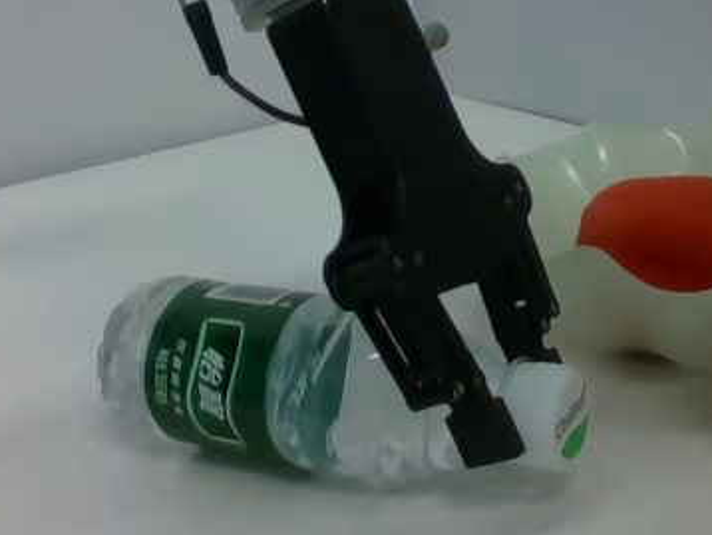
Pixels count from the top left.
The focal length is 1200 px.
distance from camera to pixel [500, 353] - 41.7 centimeters.
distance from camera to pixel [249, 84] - 93.5 centimeters.
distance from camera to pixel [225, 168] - 83.2 centimeters.
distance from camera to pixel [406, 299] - 32.8 centimeters.
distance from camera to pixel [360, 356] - 39.7 centimeters.
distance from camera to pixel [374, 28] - 32.6 centimeters.
